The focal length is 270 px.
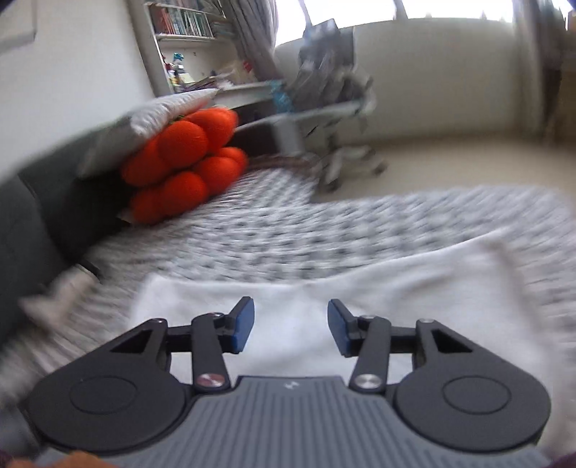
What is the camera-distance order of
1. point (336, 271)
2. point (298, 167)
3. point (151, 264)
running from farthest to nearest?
point (298, 167), point (151, 264), point (336, 271)

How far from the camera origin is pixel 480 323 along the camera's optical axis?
5.01 inches

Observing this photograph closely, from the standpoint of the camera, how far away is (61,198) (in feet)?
1.953

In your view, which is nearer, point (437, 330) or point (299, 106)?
point (437, 330)

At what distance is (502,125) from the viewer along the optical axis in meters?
1.529

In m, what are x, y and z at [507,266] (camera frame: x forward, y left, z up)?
(0.141, -0.154, -0.019)

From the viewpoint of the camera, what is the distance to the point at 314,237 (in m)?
0.328

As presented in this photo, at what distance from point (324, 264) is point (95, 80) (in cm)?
136.9

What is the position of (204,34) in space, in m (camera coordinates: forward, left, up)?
(1.446, 0.609, 1.474)

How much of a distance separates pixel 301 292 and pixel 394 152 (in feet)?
6.167

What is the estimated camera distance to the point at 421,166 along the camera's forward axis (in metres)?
1.479

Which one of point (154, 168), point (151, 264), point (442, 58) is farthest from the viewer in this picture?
point (442, 58)

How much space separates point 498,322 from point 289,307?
0.159 meters

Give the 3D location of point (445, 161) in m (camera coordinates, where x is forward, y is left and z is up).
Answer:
(1.446, -0.991, 0.490)

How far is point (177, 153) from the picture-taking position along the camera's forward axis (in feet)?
1.925

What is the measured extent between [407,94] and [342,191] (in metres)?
1.105

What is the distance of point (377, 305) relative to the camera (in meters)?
0.180

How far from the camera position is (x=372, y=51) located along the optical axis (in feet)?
5.384

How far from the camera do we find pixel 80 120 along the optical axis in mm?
819

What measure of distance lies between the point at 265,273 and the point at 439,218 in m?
0.211

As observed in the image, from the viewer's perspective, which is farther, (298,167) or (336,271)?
(298,167)

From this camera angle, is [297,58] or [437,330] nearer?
[437,330]

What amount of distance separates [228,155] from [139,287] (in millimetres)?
456
